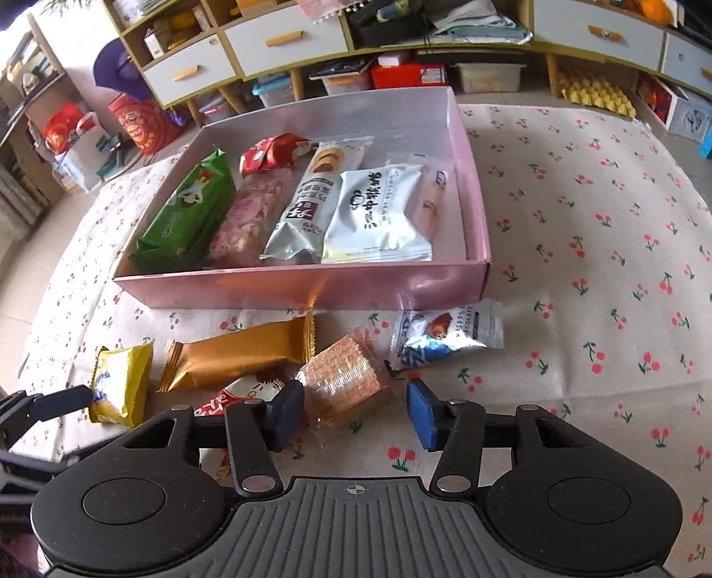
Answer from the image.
Input: Say the depth of the gold packet at (240, 355). Give it in cm. Leave out the unit.
Output: 18.6
Input: blue-white packet visible? Write 1 for yes and 0 for no.
Output: 1
Input: Compute the depth of the point at (438, 143) in camera coordinates. Give it in cm. Leave out the unit.
Output: 25.7
